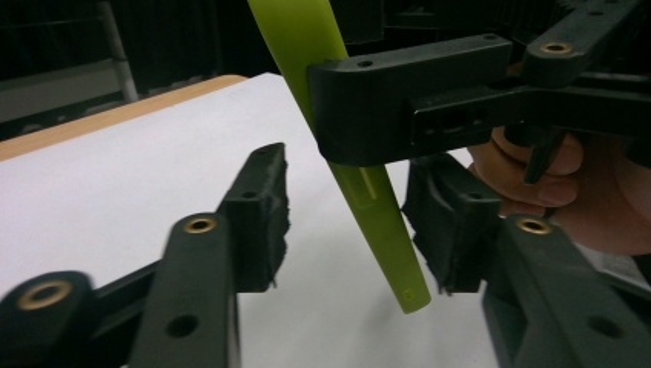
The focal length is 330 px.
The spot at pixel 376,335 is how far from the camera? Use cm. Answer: 19.5
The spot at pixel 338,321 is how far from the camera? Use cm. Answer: 20.2
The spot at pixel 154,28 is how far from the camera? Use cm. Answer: 204.6
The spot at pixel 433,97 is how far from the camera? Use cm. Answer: 6.8
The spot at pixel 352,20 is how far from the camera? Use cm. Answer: 14.3
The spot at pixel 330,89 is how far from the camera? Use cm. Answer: 6.7
